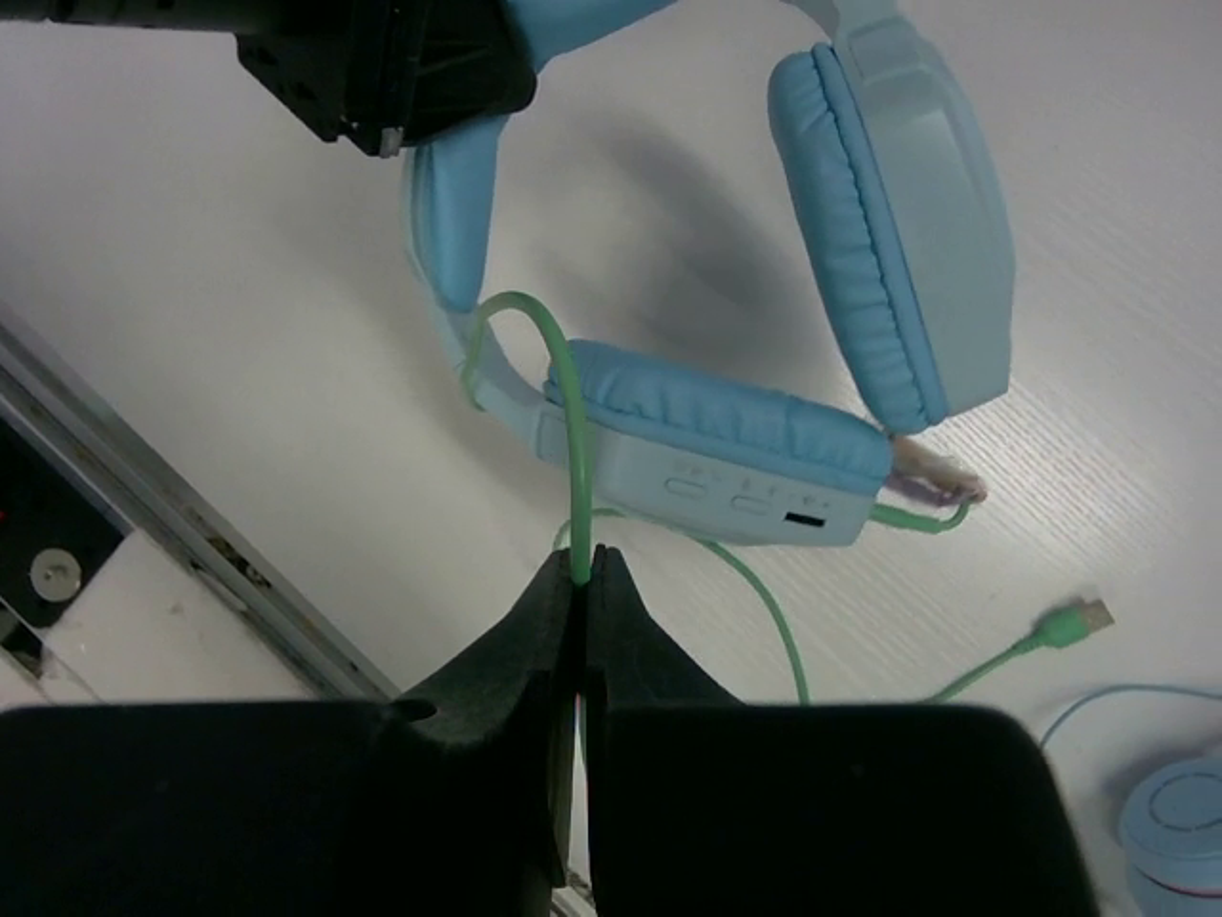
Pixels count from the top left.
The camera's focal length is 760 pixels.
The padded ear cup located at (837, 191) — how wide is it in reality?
24 millimeters.
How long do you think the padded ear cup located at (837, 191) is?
114 millimeters.
